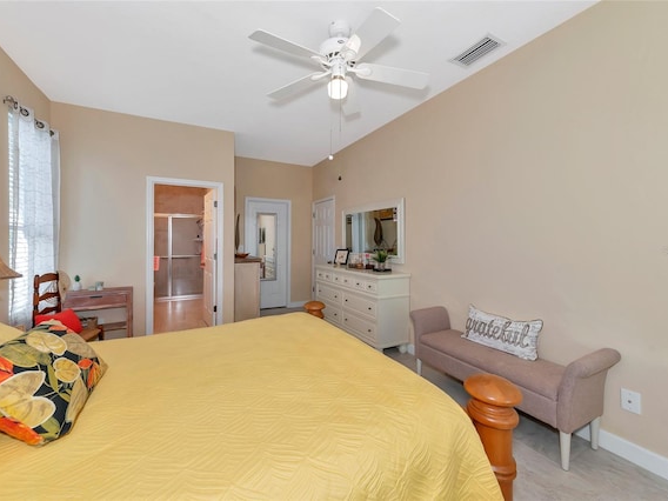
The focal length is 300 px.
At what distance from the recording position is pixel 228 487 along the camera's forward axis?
2.40 ft

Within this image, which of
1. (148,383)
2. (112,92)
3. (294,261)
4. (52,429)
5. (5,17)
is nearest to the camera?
(52,429)

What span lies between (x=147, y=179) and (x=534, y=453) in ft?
14.1

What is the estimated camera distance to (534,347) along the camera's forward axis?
82.7 inches

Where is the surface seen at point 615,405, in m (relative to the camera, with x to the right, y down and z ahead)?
(1.72, 0.95, 1.84)

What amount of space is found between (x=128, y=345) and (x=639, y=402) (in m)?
2.99

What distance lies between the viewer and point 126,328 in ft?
10.4

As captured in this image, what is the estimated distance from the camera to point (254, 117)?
340 cm

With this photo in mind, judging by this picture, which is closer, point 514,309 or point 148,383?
point 148,383

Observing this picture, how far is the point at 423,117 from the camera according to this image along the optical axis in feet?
10.4

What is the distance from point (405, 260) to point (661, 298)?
204 cm

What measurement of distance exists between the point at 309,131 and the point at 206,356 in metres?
3.18

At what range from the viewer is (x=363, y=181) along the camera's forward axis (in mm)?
4155

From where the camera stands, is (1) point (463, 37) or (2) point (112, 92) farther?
(2) point (112, 92)

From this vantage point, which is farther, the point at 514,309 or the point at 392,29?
the point at 514,309

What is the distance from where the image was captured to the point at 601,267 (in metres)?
1.90

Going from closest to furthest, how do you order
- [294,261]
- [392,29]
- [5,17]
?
1. [392,29]
2. [5,17]
3. [294,261]

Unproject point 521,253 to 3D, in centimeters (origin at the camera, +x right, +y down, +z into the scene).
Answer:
(145, 2, 232)

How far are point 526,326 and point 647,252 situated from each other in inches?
31.6

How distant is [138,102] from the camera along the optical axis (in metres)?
3.04

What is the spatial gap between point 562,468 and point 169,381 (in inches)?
85.5

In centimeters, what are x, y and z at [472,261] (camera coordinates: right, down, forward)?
(125, 10, 270)

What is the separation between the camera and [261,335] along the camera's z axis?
184 centimetres
